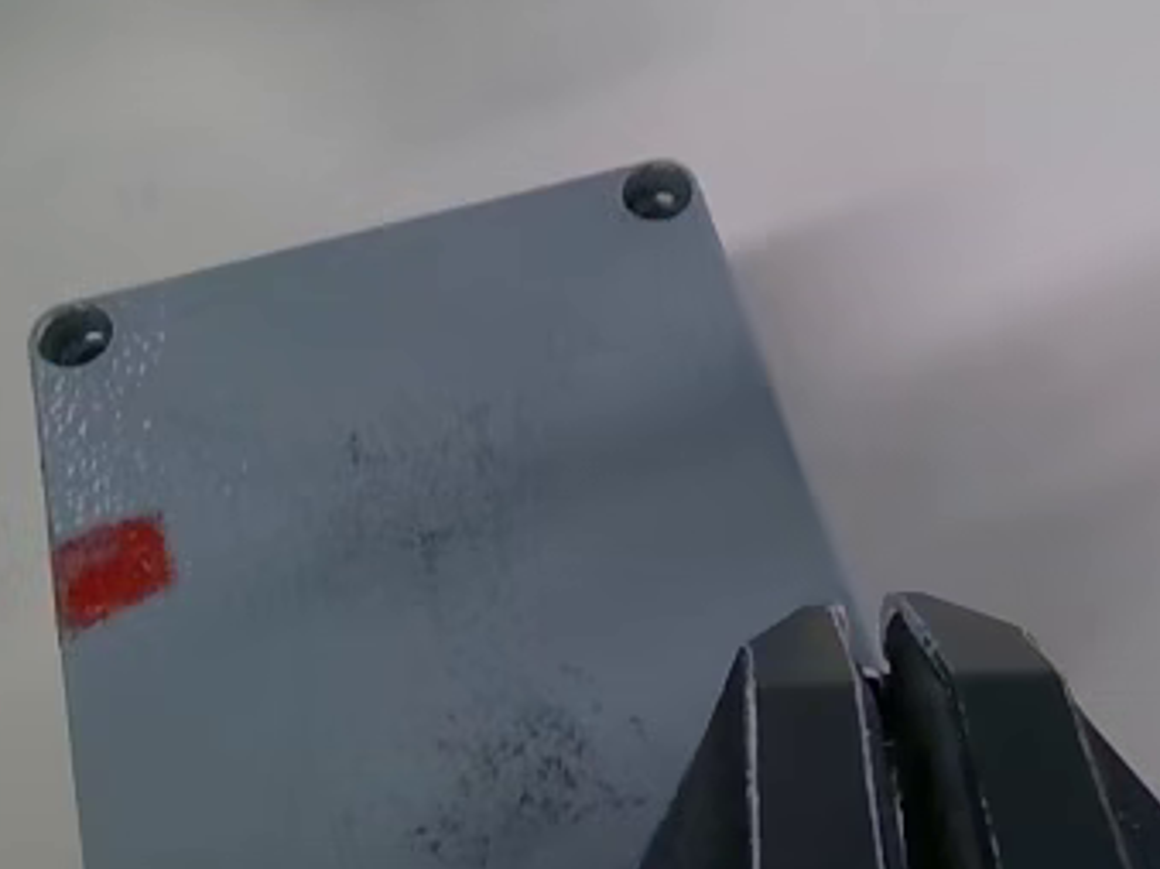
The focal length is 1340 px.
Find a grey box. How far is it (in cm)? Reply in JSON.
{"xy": [429, 508], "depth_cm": 12.4}
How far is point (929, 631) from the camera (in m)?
0.087
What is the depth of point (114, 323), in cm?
13.5
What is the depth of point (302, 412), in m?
0.129
